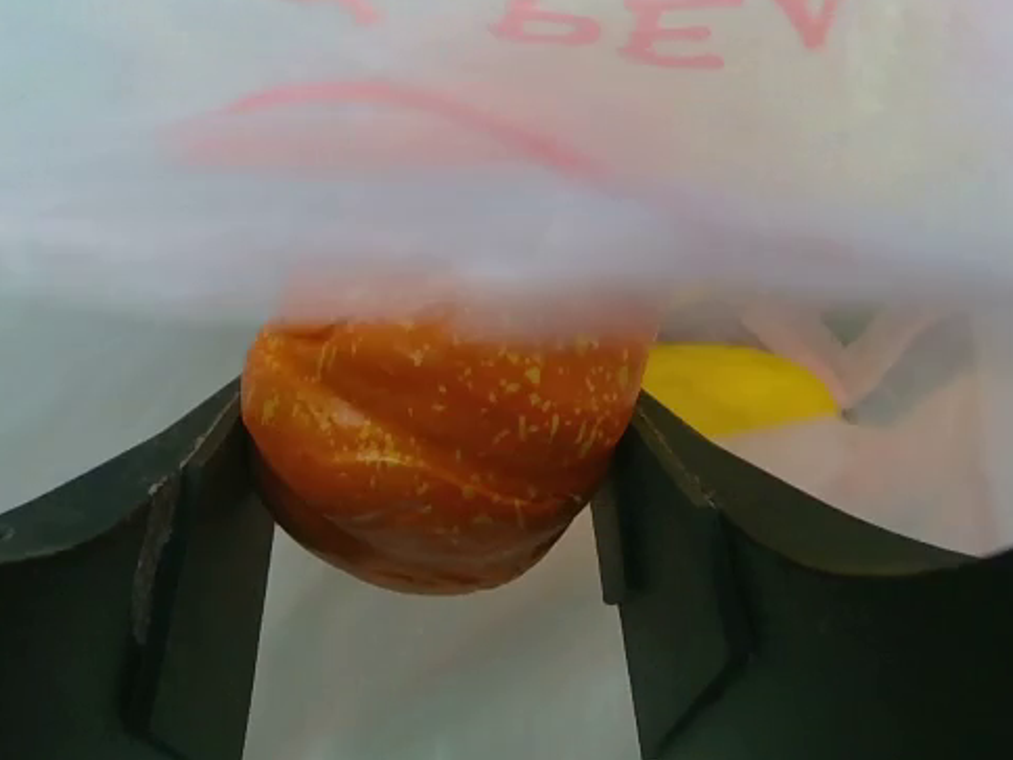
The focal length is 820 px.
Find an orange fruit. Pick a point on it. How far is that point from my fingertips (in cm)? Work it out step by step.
Where the fingertips would meet: pixel (444, 397), depth ≈ 14.9 cm
Orange fruit: pixel (438, 428), depth ≈ 10.4 cm
Forward = object depth − fingertip depth = 10.4 − 14.9 = -4.5 cm
Right of the fingertips ≈ 0.0 cm
Down from the fingertips ≈ -0.2 cm
Straight-line distance = √(forward² + right² + down²) = √((-4.5)² + 0.0² + (-0.2)²) = 4.5 cm
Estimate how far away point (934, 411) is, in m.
0.236
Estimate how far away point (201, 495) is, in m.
0.101
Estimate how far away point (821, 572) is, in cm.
6.2
